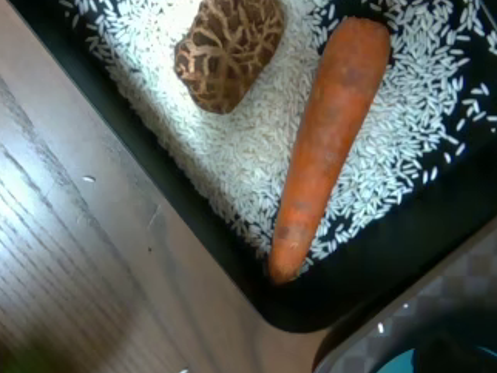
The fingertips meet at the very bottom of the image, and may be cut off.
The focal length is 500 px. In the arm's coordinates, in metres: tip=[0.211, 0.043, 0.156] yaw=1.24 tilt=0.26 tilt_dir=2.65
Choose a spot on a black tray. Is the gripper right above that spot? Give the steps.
Black tray: at (352, 282)
Where the gripper would land: (164, 187)
Offset right in the picture ≈ 0.098 m
Offset up in the picture ≈ -0.049 m
Picture right, in the arm's axes = (cos(yaw), sin(yaw)) = (cos(1.24), sin(1.24)) = (0.325, 0.946)
Picture up, in the arm's axes = (-sin(yaw), cos(yaw)) = (-0.946, 0.325)
Move = offset right × picture right + offset up × picture up = 0.098 × (0.325, 0.946) + (-0.049) × (-0.946, 0.325) = (0.078, 0.077) m
New position = tip + move = (0.211, 0.043) + (0.078, 0.077) = (0.289, 0.120) m
Distance to move = √(0.078² + 0.077²) = 0.110 m
Lined up (within 0.02 m)? 0.110 ≥ 0.02, so no
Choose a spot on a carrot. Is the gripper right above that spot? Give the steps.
Carrot: at (355, 54)
Where the gripper would land: (164, 187)
Offset right in the picture ≈ 0.083 m
Offset up in the picture ≈ 0.066 m
Picture right, in the arm's axes = (cos(yaw), sin(yaw)) = (cos(1.24), sin(1.24)) = (0.325, 0.946)
Picture up, in the arm's axes = (-sin(yaw), cos(yaw)) = (-0.946, 0.325)
Move = offset right × picture right + offset up × picture up = 0.083 × (0.325, 0.946) + 0.066 × (-0.946, 0.325) = (-0.035, 0.100) m
New position = tip + move = (0.211, 0.043) + (-0.035, 0.100) = (0.176, 0.143) m
Distance to move = √((-0.035)² + 0.100²) = 0.106 m
Lined up (within 0.02 m)? 0.106 ≥ 0.02, so no
